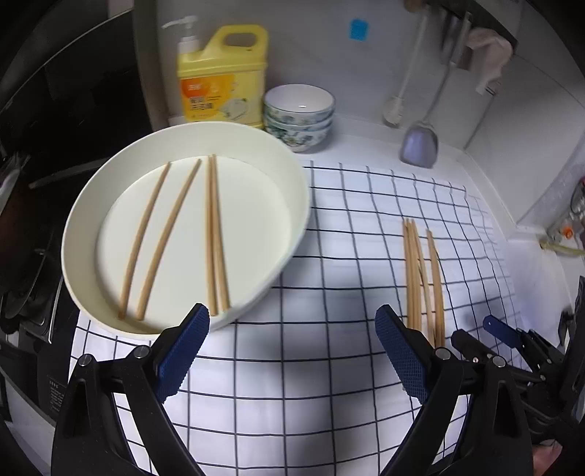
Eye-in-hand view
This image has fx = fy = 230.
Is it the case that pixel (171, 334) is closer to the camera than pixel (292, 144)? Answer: yes
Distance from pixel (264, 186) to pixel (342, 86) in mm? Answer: Measured point to point, pixel (342, 86) and pixel (264, 186) are 276 millimetres apart.
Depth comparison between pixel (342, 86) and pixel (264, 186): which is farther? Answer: Depth comparison of pixel (342, 86) and pixel (264, 186): the farther is pixel (342, 86).
